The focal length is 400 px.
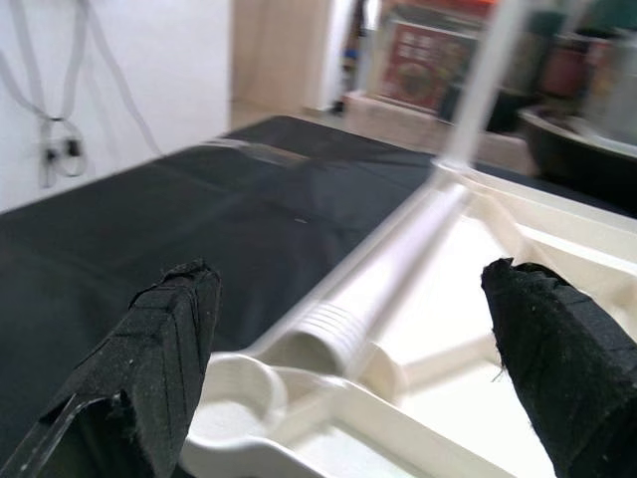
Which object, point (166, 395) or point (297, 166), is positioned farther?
point (297, 166)

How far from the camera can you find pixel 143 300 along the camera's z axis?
0.253ft

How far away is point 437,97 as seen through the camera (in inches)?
36.64

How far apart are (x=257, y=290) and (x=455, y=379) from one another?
5.92 inches

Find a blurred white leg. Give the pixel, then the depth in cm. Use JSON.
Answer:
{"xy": [388, 260], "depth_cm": 30.7}

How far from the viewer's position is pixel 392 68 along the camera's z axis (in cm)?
95.2

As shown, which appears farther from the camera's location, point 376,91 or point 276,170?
point 376,91

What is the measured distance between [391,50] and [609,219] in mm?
670

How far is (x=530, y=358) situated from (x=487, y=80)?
17.74 inches

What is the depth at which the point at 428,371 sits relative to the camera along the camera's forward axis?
0.238 m

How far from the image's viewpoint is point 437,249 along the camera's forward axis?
35.2 centimetres

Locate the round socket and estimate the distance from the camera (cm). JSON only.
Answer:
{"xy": [234, 398], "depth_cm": 18.7}

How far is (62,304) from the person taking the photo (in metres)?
0.275

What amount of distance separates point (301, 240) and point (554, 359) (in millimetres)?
306

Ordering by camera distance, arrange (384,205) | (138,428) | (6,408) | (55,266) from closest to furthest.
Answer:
(138,428)
(6,408)
(55,266)
(384,205)

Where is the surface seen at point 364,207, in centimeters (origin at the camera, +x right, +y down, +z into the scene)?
(5.0, -3.1, 45.2)

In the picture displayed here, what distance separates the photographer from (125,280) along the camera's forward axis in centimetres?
30.1

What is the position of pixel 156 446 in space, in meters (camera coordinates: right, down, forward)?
(-0.027, 0.035, 0.067)

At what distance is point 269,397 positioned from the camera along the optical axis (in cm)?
18.6
